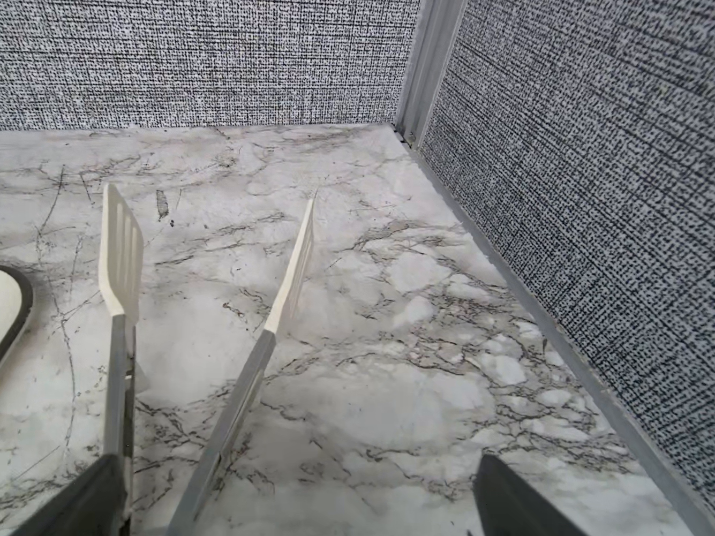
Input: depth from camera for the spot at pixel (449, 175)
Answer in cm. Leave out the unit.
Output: 52
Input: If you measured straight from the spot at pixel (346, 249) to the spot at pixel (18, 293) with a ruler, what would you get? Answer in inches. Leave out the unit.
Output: 10
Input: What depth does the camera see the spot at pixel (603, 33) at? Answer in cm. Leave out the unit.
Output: 34
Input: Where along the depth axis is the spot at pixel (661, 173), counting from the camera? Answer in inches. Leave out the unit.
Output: 12
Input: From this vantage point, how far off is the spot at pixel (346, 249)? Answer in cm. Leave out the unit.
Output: 33
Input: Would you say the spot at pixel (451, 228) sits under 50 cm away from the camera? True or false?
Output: true
